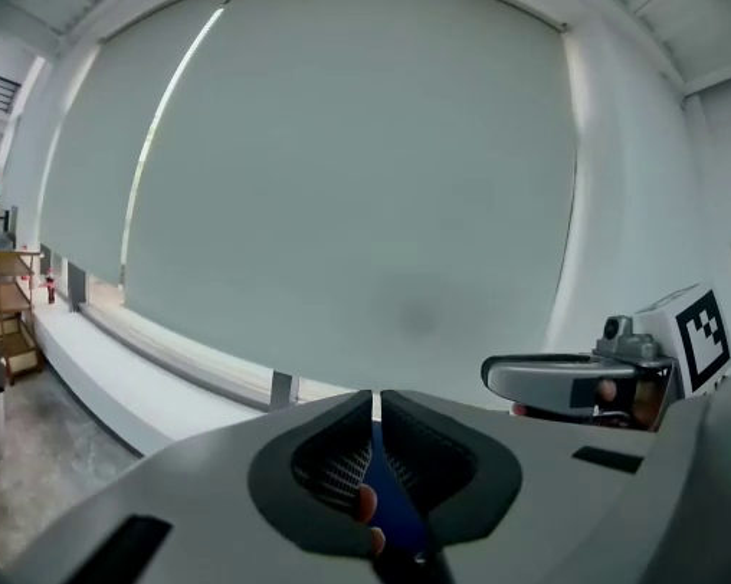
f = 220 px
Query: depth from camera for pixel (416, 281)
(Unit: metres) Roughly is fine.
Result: It's roughly 0.66 metres from the lens.
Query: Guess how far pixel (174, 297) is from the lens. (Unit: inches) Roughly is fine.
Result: That's 27 inches.
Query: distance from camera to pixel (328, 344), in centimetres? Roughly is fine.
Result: Pixel (328, 344) sits about 69 centimetres away.
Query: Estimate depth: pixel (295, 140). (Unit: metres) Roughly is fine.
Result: Looks like 0.60 metres.
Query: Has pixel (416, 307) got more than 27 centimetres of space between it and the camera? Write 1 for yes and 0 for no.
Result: 1
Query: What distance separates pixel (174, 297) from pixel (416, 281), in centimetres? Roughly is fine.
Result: About 89 centimetres, straight-line.
